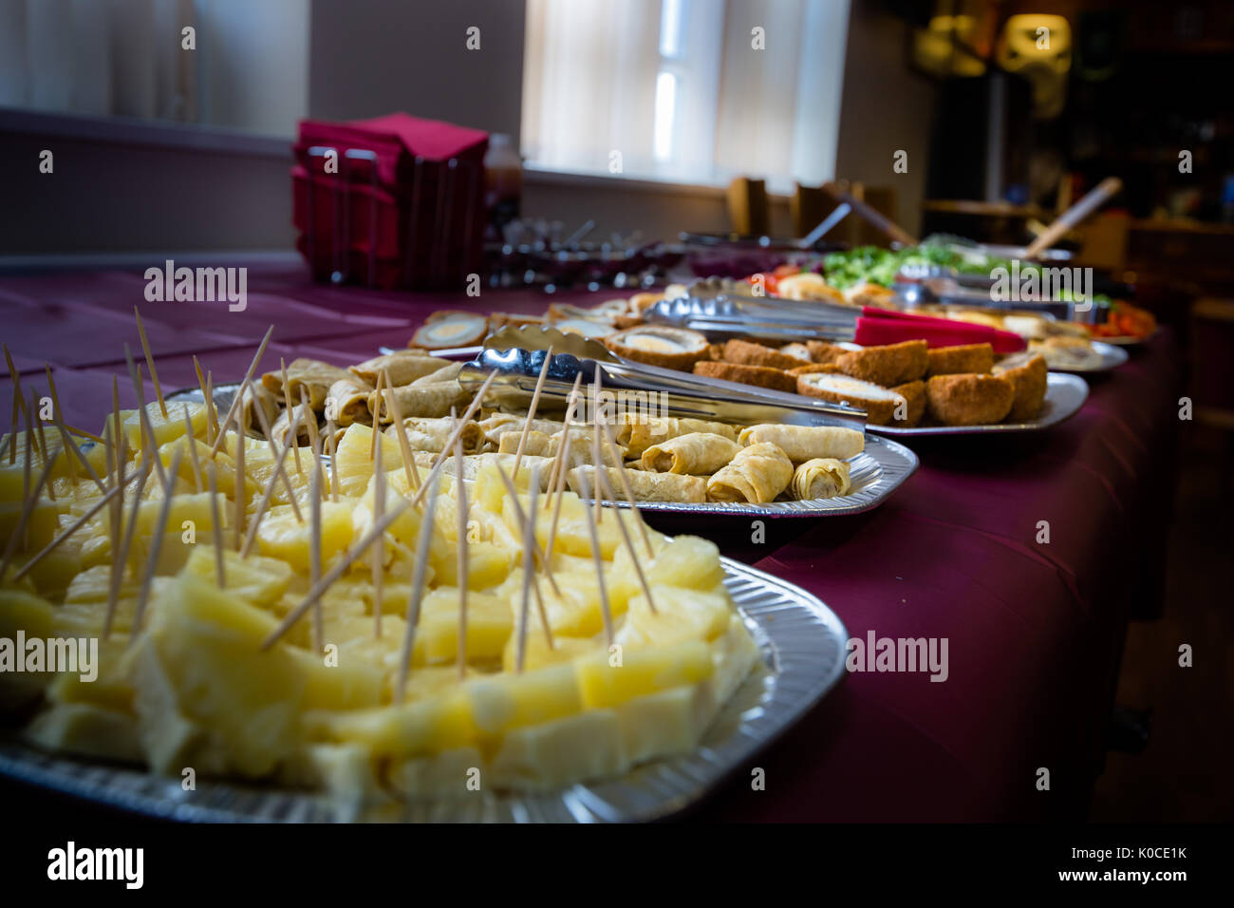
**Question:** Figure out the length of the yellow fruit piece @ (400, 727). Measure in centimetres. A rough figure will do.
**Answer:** 5 cm

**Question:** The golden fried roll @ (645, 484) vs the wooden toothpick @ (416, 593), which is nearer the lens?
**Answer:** the wooden toothpick

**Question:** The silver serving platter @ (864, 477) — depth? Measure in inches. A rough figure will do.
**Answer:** 26 in

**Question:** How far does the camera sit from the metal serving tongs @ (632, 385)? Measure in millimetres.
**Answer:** 687 mm

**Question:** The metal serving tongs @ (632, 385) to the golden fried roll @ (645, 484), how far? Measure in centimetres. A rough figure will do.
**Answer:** 10 cm

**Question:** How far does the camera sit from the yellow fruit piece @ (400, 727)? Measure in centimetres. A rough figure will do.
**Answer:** 40 cm

